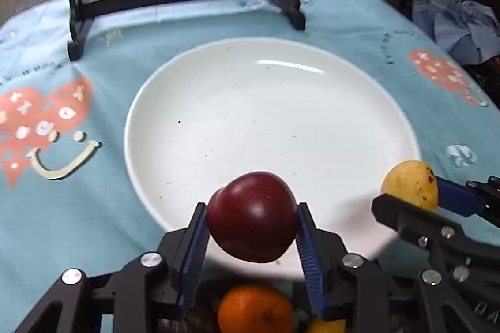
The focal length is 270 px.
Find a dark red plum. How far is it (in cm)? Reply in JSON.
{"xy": [252, 216], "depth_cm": 9.7}
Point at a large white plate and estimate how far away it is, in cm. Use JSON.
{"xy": [273, 107], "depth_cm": 26.9}
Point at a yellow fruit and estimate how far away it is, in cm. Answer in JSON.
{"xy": [411, 182], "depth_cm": 12.8}
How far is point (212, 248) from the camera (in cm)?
15.0
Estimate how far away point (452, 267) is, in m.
0.08
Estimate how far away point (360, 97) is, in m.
0.28
